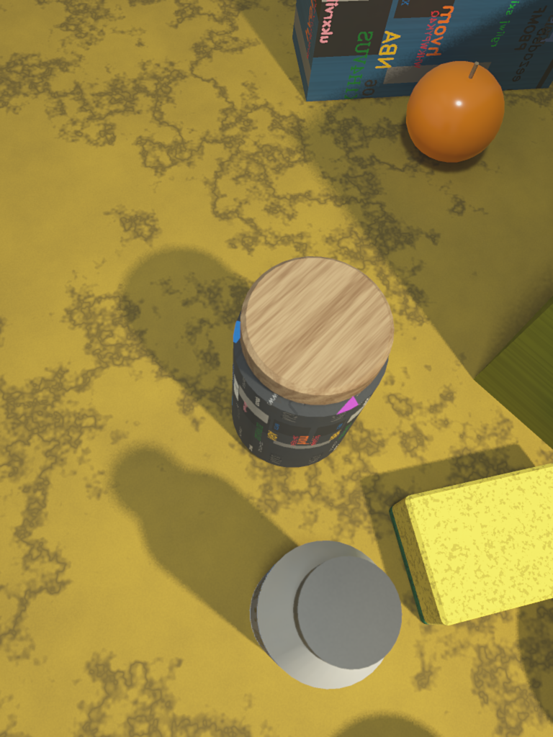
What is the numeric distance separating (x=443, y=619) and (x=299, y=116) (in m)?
0.327

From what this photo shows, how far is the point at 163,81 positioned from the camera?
0.419 meters

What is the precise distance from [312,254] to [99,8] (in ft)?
0.833

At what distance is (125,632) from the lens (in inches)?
11.32

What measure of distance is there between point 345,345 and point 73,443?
0.557 ft

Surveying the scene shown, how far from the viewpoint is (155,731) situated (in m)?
0.273

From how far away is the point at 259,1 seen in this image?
1.497ft

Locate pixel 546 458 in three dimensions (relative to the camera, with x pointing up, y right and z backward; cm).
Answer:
(-5.0, 15.0, -33.6)

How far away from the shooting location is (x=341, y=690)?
0.285 meters

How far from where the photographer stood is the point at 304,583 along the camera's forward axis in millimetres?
174

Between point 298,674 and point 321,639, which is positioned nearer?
point 321,639

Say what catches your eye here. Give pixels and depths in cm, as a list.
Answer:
- jar (307, 358): 22.3 cm

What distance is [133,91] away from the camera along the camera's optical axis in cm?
41.4

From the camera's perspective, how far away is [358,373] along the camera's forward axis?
22.2cm

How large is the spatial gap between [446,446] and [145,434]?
16.5cm

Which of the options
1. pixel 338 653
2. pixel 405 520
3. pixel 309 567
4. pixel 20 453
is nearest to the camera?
pixel 338 653

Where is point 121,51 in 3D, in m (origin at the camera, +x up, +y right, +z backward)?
(0.224, -0.110, -0.427)

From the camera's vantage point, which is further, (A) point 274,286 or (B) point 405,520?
(B) point 405,520
